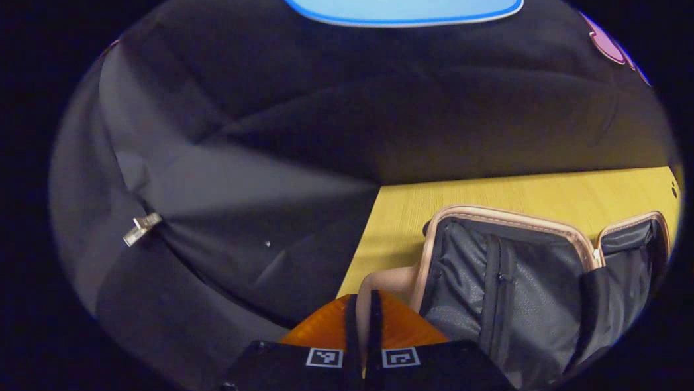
<question>The spot at pixel (307, 193): less than 20 centimeters from camera? Yes or no?</question>
<answer>no</answer>
<question>Please identify which of the spot at pixel (300, 179) and the spot at pixel (282, 347) is nearest the camera.</question>
<answer>spot at pixel (282, 347)</answer>
<question>Out of the spot at pixel (270, 191) and the spot at pixel (458, 174), which one is the farther away?</question>
<answer>spot at pixel (270, 191)</answer>
